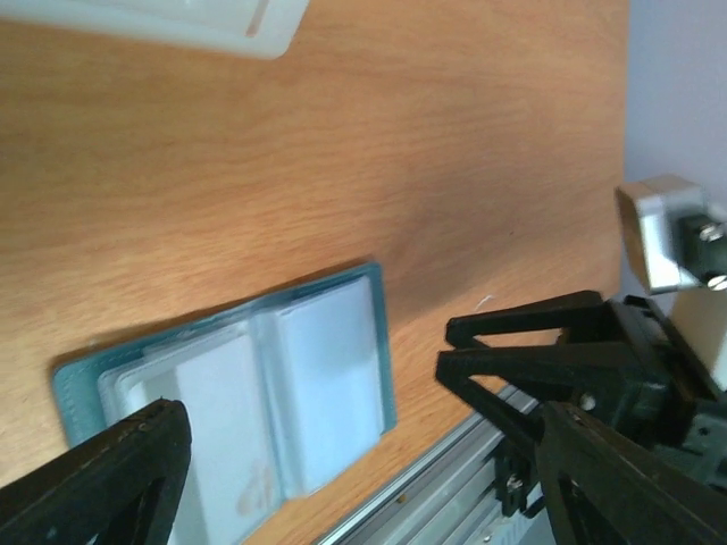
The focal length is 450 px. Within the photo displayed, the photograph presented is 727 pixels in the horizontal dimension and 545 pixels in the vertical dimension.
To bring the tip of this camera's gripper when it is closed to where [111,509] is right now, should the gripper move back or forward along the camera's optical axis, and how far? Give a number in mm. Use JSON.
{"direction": "back", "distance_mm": 22}

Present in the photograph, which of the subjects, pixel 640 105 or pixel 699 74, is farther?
pixel 640 105

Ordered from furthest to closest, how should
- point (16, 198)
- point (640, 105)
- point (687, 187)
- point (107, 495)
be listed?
point (640, 105)
point (687, 187)
point (16, 198)
point (107, 495)

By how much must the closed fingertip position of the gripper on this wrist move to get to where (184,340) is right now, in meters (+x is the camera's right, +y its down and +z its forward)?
(-0.067, -0.007, 0.071)

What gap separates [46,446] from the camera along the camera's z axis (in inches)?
5.75

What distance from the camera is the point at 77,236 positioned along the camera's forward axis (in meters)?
0.147

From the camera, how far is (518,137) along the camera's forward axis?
362mm

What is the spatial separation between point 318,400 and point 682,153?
23.30 inches

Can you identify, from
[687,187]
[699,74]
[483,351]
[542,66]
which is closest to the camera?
[687,187]

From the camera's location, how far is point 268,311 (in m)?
0.192

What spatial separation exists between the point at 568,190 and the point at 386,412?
314 millimetres

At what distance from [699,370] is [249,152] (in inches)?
7.81

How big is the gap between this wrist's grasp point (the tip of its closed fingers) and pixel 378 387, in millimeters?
159

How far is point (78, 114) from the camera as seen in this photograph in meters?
0.145

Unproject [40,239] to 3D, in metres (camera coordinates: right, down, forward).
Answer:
(-0.102, -0.010, 0.140)

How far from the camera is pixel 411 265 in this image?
276mm

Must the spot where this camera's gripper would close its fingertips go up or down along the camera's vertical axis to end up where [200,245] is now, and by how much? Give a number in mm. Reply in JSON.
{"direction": "up", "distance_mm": 43}

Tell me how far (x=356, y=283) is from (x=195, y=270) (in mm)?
81

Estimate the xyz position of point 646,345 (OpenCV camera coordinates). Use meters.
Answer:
(0.116, 0.031, 0.178)

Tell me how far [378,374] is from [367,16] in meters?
0.193

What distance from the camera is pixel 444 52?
0.927ft

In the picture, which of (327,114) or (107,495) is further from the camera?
(327,114)

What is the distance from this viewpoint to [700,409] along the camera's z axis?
149mm

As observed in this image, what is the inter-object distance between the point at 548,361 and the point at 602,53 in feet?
1.490

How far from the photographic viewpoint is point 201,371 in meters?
0.168

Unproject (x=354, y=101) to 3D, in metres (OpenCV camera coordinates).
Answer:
(-0.003, -0.087, 0.231)

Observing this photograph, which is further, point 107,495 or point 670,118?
point 670,118
